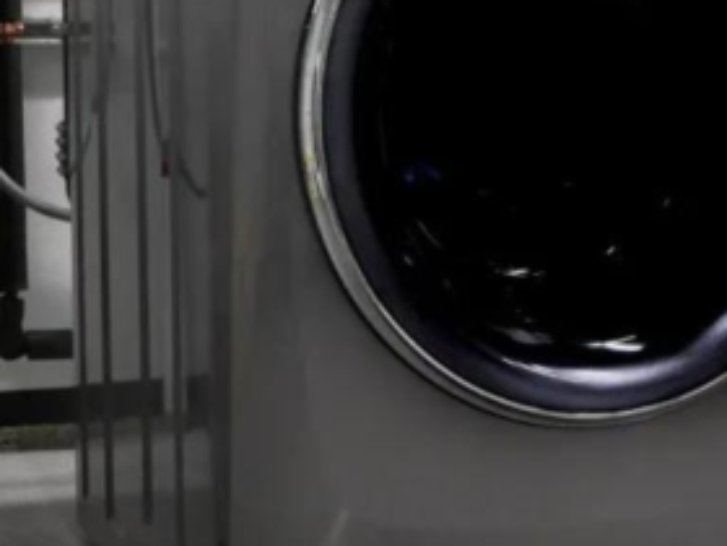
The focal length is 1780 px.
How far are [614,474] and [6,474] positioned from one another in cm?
115

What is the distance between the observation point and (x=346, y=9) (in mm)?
1495

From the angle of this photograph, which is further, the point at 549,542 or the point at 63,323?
the point at 63,323

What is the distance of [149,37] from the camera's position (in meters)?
1.75

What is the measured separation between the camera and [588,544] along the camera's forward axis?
1639 mm

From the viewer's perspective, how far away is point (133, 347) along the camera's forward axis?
187cm

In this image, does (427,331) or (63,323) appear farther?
(63,323)

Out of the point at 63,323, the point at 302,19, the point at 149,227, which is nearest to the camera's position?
the point at 302,19

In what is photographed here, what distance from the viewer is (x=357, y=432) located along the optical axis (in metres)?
1.55

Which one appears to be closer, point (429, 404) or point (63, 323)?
point (429, 404)

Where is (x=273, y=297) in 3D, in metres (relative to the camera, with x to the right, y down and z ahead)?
(-0.08, 0.02, 1.52)

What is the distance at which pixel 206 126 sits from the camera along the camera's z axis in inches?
61.7

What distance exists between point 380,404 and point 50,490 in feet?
3.28

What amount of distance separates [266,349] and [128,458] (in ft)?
1.47

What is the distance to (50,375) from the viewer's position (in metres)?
2.74

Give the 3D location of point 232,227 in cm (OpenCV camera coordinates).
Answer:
(-11, -4, 152)

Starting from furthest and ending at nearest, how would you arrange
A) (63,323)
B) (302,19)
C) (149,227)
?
(63,323)
(149,227)
(302,19)

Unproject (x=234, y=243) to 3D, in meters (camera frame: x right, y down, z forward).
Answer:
(-0.11, -0.03, 1.52)

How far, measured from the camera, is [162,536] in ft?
5.89

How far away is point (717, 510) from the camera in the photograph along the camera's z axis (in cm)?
168

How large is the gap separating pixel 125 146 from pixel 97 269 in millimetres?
208

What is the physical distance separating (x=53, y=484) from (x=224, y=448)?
3.17 feet

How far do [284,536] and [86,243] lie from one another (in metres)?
0.64
